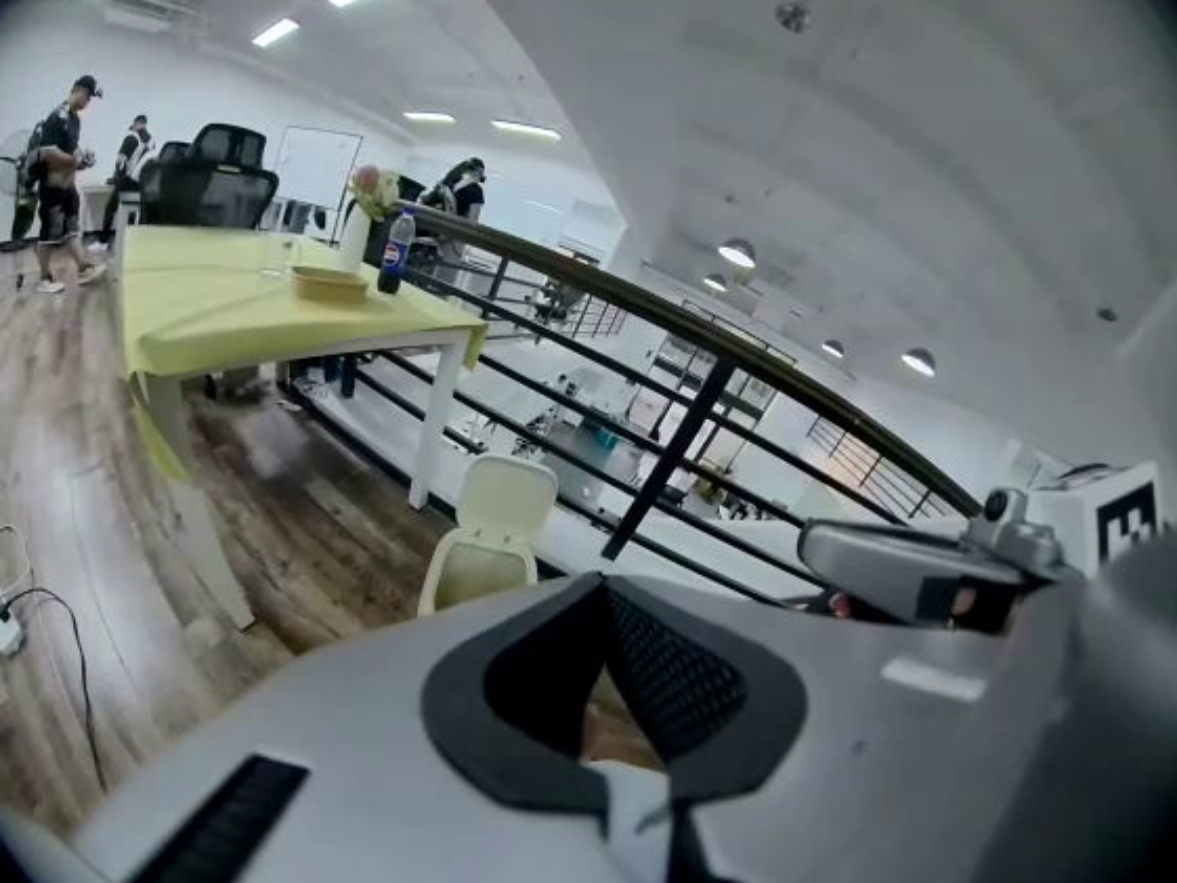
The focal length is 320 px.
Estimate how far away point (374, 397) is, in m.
1.412
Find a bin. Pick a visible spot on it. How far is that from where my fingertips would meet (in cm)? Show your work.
Where the fingertips would meet: at (613, 566), depth ≈ 11.0 cm
Bin: at (468, 567), depth ≈ 70.5 cm
Ahead = object depth − fingertip depth = 70.5 − 11.0 = 59.5 cm
Right of the fingertips ≈ -30.7 cm
Down from the fingertips ≈ 30.5 cm
Distance = √(ahead² + right² + down²) = √(59.5² + (-30.7)² + 30.5²) = 73.6 cm
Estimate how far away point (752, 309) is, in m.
6.107
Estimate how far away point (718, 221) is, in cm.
427.5
